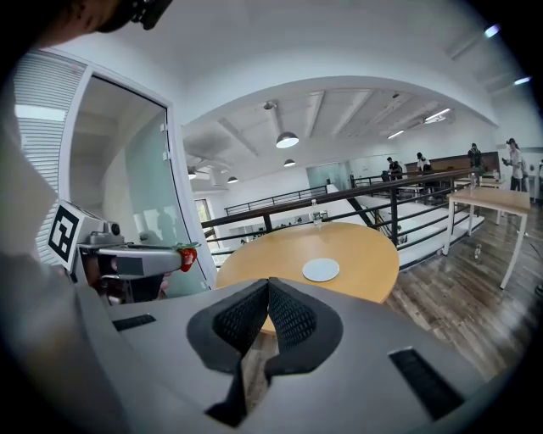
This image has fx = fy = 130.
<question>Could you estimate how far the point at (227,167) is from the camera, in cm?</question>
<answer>599.8cm</answer>
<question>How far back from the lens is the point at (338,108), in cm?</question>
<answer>354.3cm</answer>
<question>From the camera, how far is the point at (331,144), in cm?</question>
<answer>584.0cm</answer>
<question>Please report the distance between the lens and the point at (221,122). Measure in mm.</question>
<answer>3090mm</answer>
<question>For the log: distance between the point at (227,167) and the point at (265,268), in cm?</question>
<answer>635.1cm</answer>
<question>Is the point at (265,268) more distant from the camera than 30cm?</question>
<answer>yes</answer>
